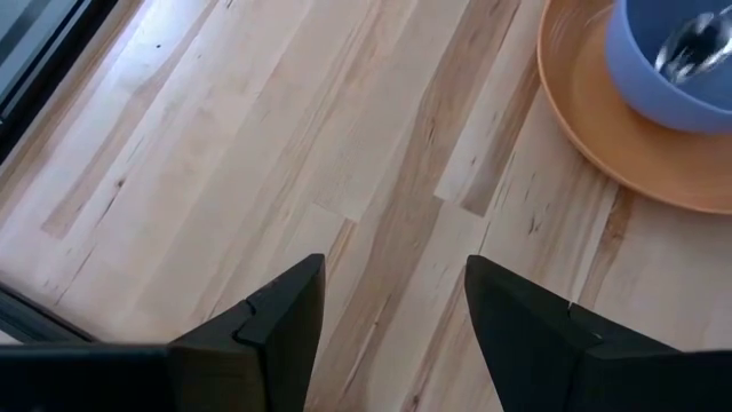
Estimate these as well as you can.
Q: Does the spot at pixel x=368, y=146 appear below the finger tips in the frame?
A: No.
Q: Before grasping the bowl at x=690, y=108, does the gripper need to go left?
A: no
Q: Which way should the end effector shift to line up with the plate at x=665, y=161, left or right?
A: The plate at x=665, y=161? right.
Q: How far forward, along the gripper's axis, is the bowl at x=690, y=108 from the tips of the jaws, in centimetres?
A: Close to 15 centimetres.
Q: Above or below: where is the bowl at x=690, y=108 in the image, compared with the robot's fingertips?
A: The bowl at x=690, y=108 appears above the robot's fingertips in the image.
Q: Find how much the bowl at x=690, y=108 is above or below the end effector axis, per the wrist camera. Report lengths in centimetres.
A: A correction of 4 centimetres up.
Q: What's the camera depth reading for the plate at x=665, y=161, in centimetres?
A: That's 30 centimetres.
